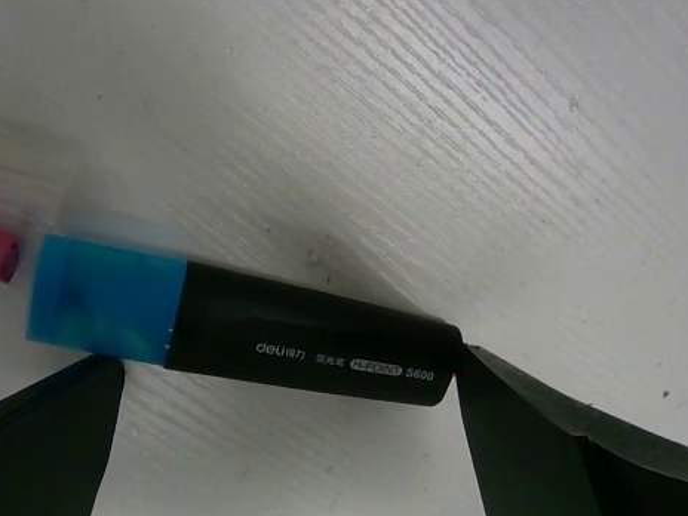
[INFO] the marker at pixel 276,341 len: 10 cm
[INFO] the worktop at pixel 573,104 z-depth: 14 cm
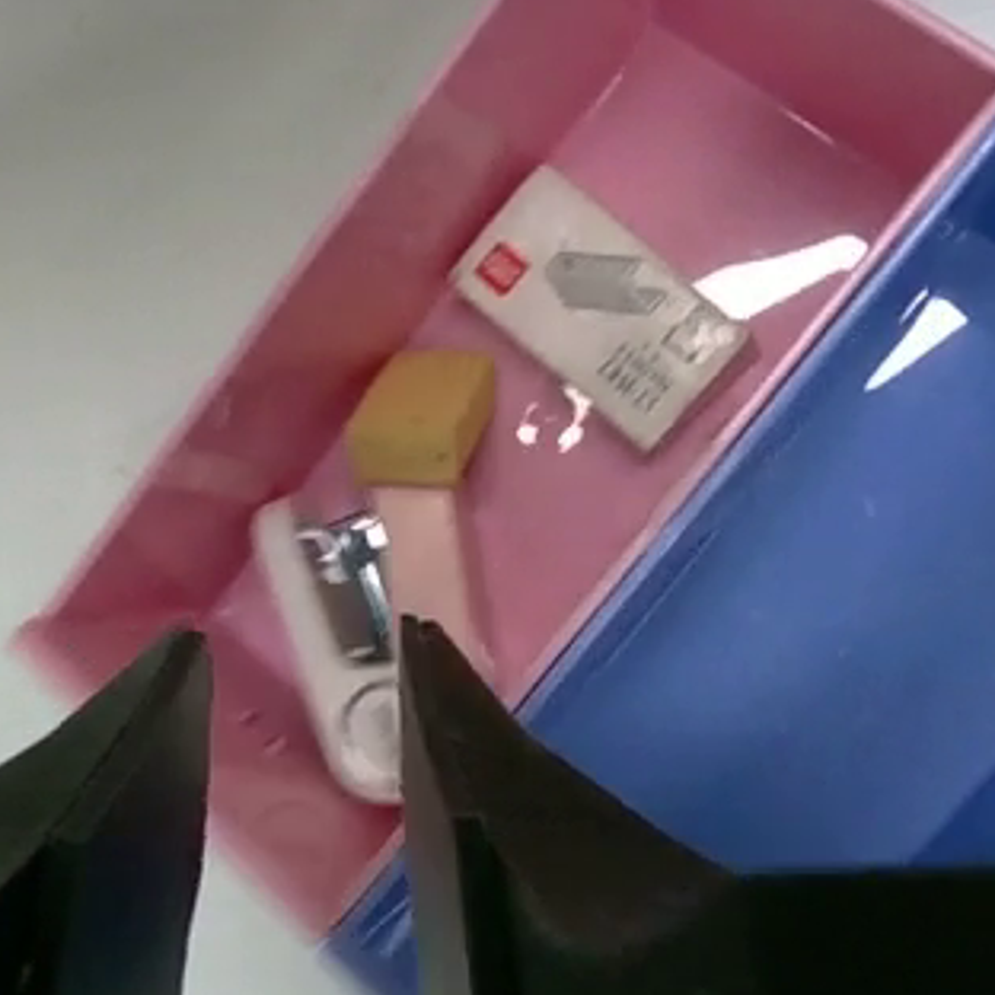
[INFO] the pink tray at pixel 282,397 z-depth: 23 cm
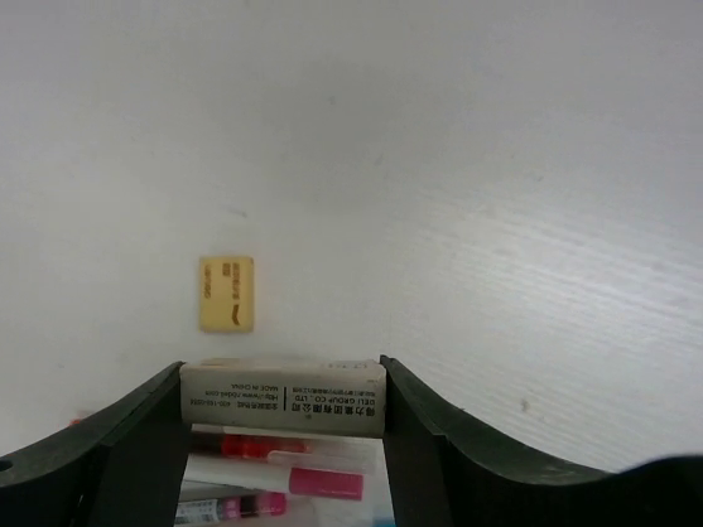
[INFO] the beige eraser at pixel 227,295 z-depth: 21 cm
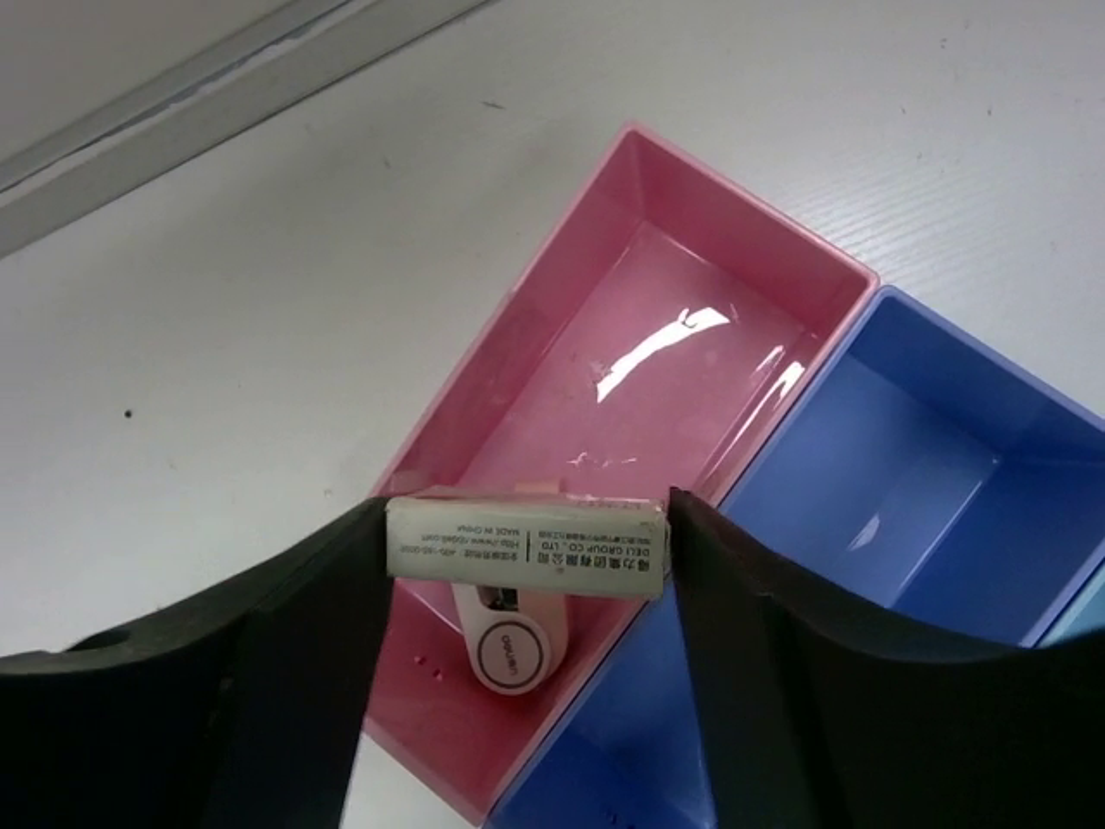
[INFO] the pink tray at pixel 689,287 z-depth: 23 cm
